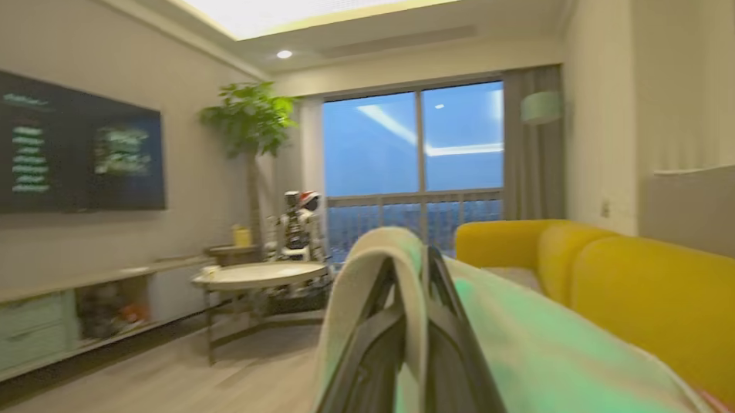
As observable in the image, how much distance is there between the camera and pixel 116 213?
8.131ft

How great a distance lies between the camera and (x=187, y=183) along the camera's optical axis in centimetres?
296.8

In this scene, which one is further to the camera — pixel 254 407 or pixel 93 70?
pixel 93 70

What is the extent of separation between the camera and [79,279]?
2147mm

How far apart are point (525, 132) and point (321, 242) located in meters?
1.90

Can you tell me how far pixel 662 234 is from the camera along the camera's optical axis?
1283 millimetres

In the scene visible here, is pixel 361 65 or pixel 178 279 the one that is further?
pixel 361 65

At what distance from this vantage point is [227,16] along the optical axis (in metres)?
2.97

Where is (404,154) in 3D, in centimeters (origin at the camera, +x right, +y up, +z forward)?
(36.5, 49.5, 365.3)

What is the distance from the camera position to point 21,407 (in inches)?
70.41

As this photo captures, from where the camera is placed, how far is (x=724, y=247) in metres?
0.89

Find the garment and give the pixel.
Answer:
(569, 394)

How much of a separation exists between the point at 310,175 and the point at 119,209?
175.9cm

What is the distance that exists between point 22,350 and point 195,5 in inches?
89.20

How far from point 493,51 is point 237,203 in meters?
2.56

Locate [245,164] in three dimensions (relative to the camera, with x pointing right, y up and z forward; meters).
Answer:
(-1.073, 0.373, 3.536)

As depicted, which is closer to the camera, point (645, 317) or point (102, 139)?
point (645, 317)

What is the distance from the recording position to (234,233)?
120.02 inches
